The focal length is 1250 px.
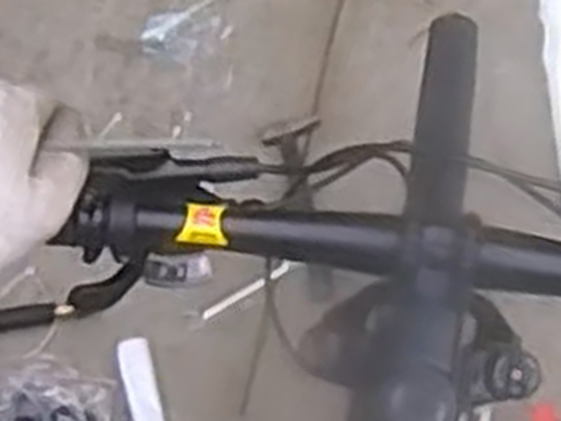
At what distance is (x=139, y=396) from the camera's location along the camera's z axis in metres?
1.634

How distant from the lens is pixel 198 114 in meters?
1.822

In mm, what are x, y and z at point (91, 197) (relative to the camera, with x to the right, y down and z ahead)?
(-94, -7, 628)

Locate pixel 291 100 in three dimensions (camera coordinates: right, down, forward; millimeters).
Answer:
(17, -165, 1864)

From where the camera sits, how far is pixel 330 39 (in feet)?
6.216

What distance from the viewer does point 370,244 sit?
2.037ft

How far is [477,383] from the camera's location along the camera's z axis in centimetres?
80.2

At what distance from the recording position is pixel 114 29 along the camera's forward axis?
6.207 ft

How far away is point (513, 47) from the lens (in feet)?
6.184

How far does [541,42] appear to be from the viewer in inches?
72.99

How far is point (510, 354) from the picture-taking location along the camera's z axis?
31.71 inches

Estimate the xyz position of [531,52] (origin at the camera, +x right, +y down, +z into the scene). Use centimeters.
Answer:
(38.0, -24.0, 187.1)
